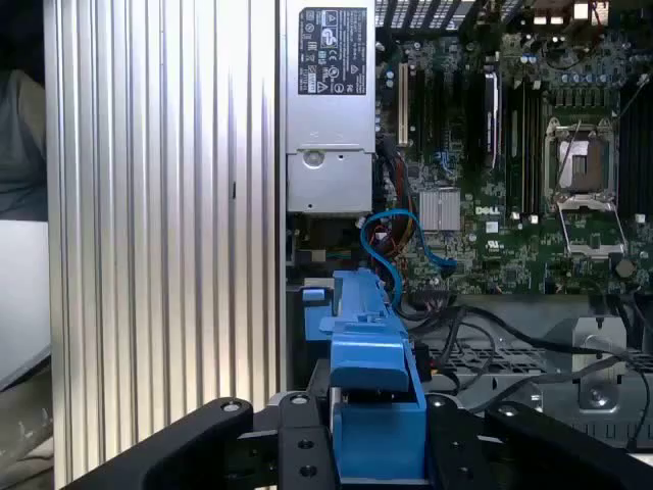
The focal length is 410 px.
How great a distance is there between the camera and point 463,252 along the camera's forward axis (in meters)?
0.445

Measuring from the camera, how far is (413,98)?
43.5cm

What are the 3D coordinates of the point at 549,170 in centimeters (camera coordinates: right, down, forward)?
(24.6, -8.7, 44.1)

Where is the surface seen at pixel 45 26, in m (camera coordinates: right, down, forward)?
(-0.320, -0.256, 0.457)

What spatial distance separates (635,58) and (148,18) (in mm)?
540

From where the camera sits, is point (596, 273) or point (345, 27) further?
point (596, 273)

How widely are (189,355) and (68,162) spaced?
0.261m

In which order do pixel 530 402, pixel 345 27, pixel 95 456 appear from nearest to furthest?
pixel 345 27
pixel 530 402
pixel 95 456

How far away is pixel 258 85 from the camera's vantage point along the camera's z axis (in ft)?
1.501

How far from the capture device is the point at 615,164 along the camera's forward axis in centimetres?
44.0

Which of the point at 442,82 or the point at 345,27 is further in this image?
the point at 442,82

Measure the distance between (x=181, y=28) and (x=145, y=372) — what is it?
39.5cm

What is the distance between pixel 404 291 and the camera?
1.468 feet

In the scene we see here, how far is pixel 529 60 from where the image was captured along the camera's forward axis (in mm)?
429

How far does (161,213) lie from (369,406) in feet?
1.356

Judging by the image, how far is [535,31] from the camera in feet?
1.406

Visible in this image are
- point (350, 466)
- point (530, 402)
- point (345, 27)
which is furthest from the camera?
point (530, 402)

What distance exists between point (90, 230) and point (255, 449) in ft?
1.454

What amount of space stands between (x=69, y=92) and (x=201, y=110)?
0.501 feet

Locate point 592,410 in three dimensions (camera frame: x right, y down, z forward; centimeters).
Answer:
(24.7, 14.9, 37.1)

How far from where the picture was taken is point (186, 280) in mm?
464

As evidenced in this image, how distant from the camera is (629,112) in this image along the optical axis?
437 millimetres

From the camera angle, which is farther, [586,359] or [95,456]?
[95,456]
